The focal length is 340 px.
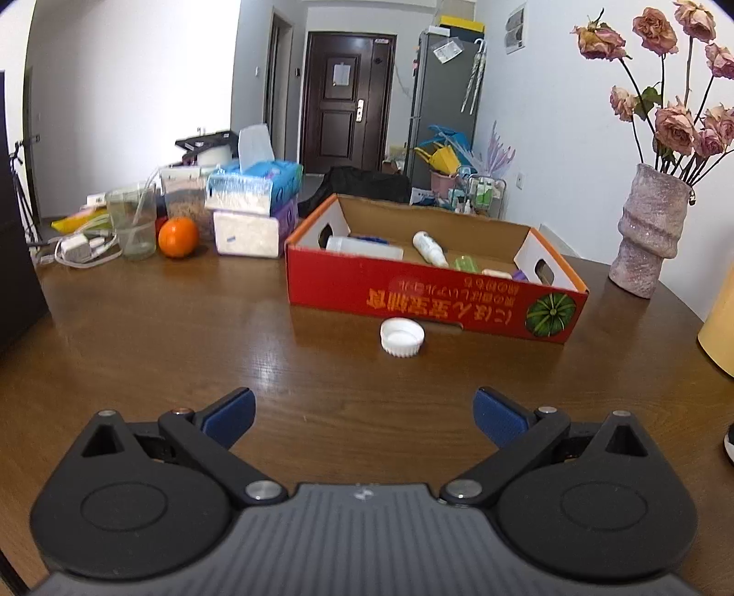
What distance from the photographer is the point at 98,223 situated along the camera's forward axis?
1.600 feet

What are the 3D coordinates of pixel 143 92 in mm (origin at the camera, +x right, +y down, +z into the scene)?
(-1881, -1813, 2029)

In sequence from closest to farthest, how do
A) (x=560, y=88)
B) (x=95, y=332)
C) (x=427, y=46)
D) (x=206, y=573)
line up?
(x=206, y=573) < (x=95, y=332) < (x=560, y=88) < (x=427, y=46)

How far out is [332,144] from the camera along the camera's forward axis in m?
4.309

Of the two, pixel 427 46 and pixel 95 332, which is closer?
pixel 95 332

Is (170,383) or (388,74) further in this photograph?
(388,74)

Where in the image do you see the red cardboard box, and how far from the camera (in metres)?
[431, 293], 0.339 metres

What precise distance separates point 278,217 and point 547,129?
153.9 centimetres

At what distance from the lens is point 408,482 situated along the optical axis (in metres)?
0.204

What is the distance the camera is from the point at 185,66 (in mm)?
1951

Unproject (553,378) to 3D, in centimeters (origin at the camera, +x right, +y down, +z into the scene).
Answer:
(18.7, 7.2, 30.2)

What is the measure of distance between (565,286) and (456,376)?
0.632 feet

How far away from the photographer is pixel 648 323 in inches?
16.43

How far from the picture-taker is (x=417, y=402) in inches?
10.52

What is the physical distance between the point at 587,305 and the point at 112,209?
2.377 feet

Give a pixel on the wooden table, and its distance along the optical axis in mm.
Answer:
[183,329], 314 mm

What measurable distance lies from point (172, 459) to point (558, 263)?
0.450 metres

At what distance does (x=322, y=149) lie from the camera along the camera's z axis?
435.8cm

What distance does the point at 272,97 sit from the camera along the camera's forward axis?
321.4cm

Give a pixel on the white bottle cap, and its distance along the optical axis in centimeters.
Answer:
(402,337), 31.7 centimeters
